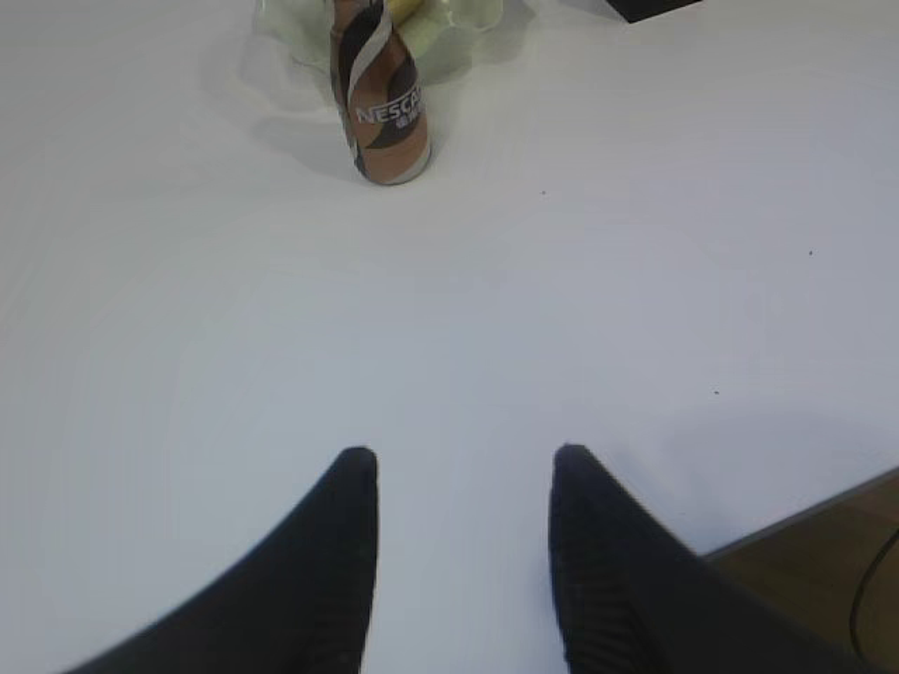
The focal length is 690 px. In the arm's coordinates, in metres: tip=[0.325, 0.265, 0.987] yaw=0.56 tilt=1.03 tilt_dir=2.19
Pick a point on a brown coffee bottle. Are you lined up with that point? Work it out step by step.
Brown coffee bottle: at (375, 84)
Going straight down, the gripper lands: below the picture
Error right in the picture ≈ -0.065 m
Error up in the picture ≈ 0.329 m
Picture right, in the arm's axes = (cos(yaw), sin(yaw)) = (cos(0.56), sin(0.56)) = (0.847, 0.531)
Picture up, in the arm's axes = (-sin(yaw), cos(yaw)) = (-0.531, 0.847)
Move = error right · picture right + error up · picture up = -0.065 · (0.847, 0.531) + 0.329 · (-0.531, 0.847) = (-0.230, 0.244) m
Target = tip + move = (0.325, 0.265) + (-0.230, 0.244) = (0.095, 0.509) m
Length of the move = √((-0.230)² + 0.244²) = 0.335 m
Lined up (within 0.02 m)? 0.335 ≥ 0.02, so no
